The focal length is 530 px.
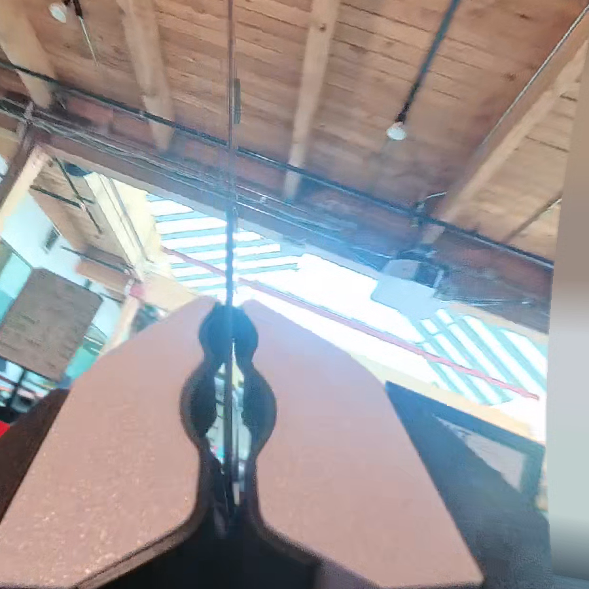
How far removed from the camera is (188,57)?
4.05 metres

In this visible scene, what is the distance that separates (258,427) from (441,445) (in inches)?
1.23

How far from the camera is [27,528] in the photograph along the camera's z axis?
0.06 m

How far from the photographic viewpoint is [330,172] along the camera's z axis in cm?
473.3

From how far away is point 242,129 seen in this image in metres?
4.61

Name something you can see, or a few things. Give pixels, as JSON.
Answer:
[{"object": "long thin black strip", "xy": [231, 122]}]

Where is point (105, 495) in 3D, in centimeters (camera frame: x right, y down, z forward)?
(-2.7, 2.9, 7.0)

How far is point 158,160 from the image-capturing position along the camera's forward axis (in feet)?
15.81

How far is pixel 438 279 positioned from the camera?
13.276 ft

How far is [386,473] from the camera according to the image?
7.8 cm

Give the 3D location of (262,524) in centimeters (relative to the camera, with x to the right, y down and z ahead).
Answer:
(-0.5, 3.2, 6.8)

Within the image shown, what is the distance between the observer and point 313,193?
16.033 feet
